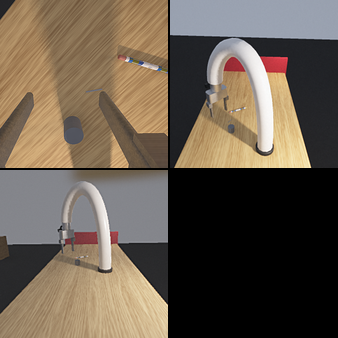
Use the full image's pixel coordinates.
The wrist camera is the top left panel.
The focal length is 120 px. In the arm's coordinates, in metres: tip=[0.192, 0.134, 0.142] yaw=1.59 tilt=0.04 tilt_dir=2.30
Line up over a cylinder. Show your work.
Cylinder: pixel (72, 130)
Spot straight below the gripper: (65, 81)
Error right in the image ≈ 0.011 m
Error up in the image ≈ -0.078 m
Image right, in the arm's axes = (cos(yaw), sin(yaw)) = (cos(1.59), sin(1.59)) = (-0.019, 1.000)
Image up, in the arm's axes = (-sin(yaw), cos(yaw)) = (-1.000, -0.019)
Move = error right × image right + error up × image up = 0.011 × (-0.019, 1.000) + (-0.078) × (-1.000, -0.019) = (0.078, 0.012) m
Goal = tip + move = (0.192, 0.134) + (0.078, 0.012) = (0.270, 0.146) m
Distance to move = √(0.078² + 0.012²) = 0.079 m
Lined up before the move (within 0.02 m)? 0.079 ≥ 0.02, so no
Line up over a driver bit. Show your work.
Driver bit: pixel (93, 90)
Spot straight below the gripper: (65, 81)
Error right in the image ≈ 0.053 m
Error up in the image ≈ -0.018 m
Image right, in the arm's axes = (cos(yaw), sin(yaw)) = (cos(1.59), sin(1.59)) = (-0.019, 1.000)
Image up, in the arm's axes = (-sin(yaw), cos(yaw)) = (-1.000, -0.019)
Move = error right × image right + error up × image up = 0.053 × (-0.019, 1.000) + (-0.018) × (-1.000, -0.019) = (0.017, 0.053) m
Goal = tip + move = (0.192, 0.134) + (0.017, 0.053) = (0.209, 0.187) m
Distance to move = √(0.017² + 0.053²) = 0.056 m
Lined up before the move (within 0.02 m)? 0.056 ≥ 0.02, so no
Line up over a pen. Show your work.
Pen: pixel (147, 65)
Spot straight below the gripper: (65, 81)
Error right in the image ≈ 0.144 m
Error up in the image ≈ 0.029 m
Image right, in the arm's axes = (cos(yaw), sin(yaw)) = (cos(1.59), sin(1.59)) = (-0.019, 1.000)
Image up, in the arm's axes = (-sin(yaw), cos(yaw)) = (-1.000, -0.019)
Move = error right × image right + error up × image up = 0.144 × (-0.019, 1.000) + 0.029 × (-1.000, -0.019) = (-0.032, 0.143) m
Goal = tip + move = (0.192, 0.134) + (-0.032, 0.143) = (0.160, 0.277) m
Distance to move = √((-0.032)² + 0.143²) = 0.147 m
Lined up before the move (within 0.02 m)? 0.147 ≥ 0.02, so no
